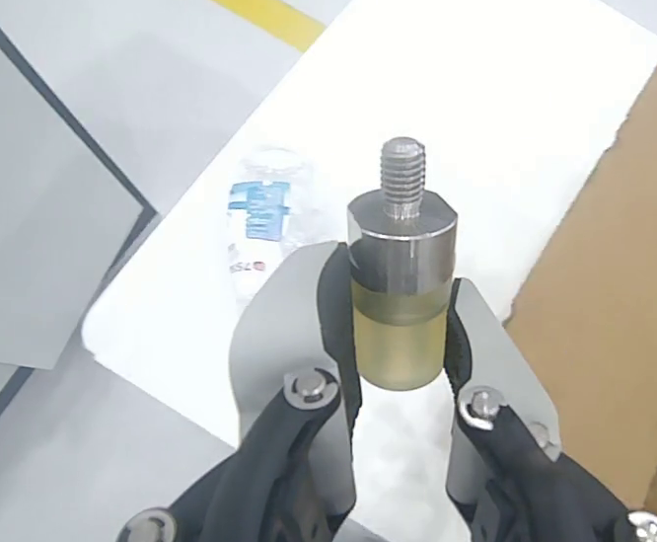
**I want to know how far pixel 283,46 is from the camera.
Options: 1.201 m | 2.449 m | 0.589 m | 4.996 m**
1.201 m

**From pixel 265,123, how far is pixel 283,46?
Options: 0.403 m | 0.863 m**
0.863 m

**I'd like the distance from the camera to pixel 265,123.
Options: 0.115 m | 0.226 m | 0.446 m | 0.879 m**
0.446 m

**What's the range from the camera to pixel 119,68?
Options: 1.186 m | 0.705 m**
1.186 m

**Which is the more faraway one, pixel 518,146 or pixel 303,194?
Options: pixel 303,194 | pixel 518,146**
pixel 518,146

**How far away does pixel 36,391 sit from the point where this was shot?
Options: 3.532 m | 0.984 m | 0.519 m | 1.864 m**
0.984 m

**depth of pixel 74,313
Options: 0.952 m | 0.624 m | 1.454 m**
0.952 m

